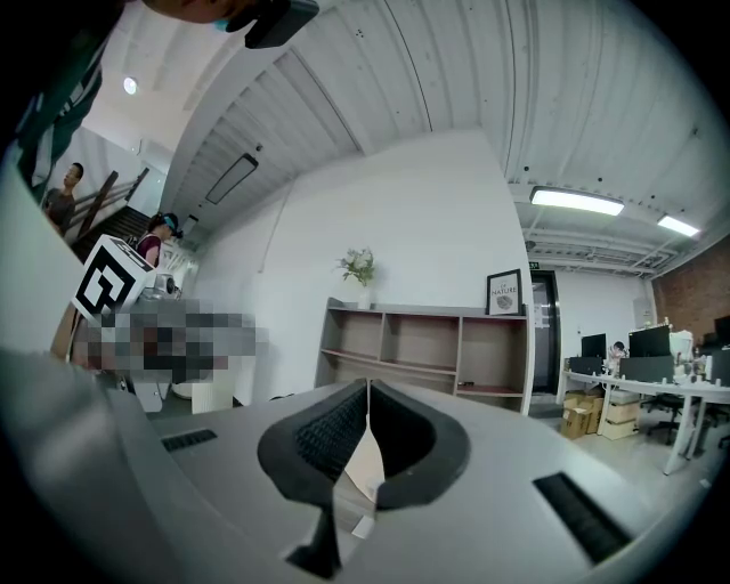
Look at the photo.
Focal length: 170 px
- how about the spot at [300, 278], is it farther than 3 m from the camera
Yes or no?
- No
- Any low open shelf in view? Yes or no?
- Yes
